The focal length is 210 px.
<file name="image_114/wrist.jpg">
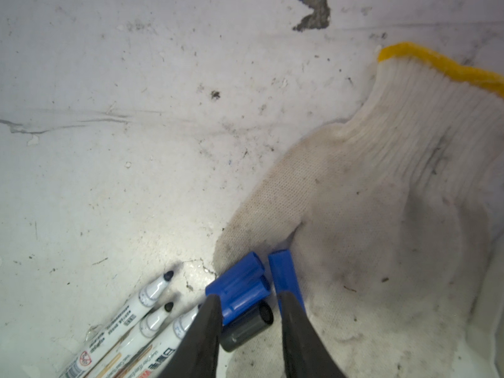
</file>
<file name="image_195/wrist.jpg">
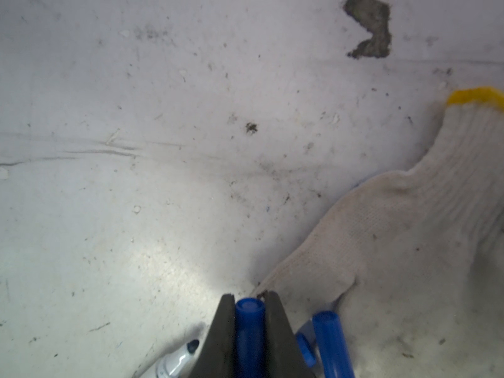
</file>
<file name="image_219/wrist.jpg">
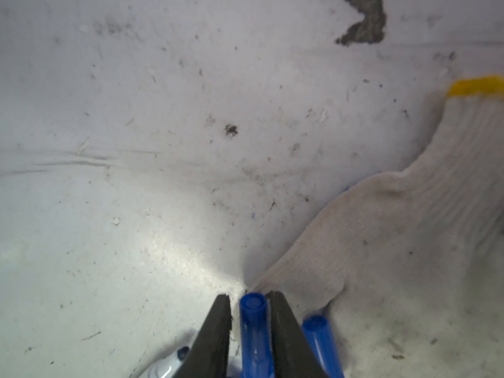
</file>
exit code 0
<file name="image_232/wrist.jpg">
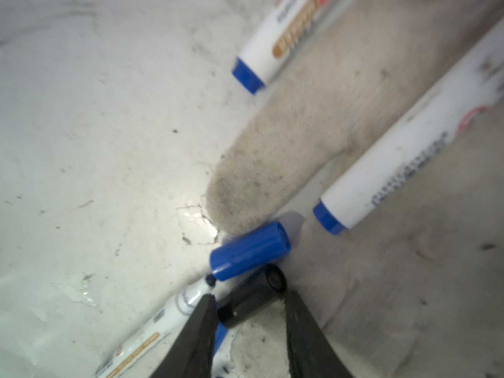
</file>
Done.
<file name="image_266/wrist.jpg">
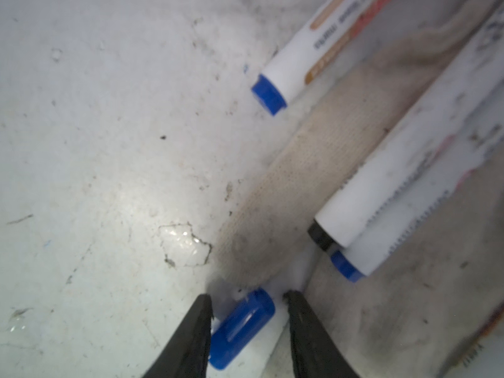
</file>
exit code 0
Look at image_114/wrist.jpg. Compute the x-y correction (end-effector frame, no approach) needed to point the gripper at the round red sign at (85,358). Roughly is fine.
10 cm to the left / 7 cm down
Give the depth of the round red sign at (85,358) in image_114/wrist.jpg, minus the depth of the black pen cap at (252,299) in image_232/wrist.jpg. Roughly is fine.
5 cm
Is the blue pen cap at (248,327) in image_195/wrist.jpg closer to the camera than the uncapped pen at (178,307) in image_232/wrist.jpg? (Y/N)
Y
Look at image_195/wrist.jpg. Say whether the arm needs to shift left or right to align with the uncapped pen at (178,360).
left
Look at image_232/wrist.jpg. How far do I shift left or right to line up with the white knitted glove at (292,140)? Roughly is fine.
2 cm to the right
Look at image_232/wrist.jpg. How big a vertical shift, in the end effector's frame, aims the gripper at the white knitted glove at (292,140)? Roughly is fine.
7 cm up
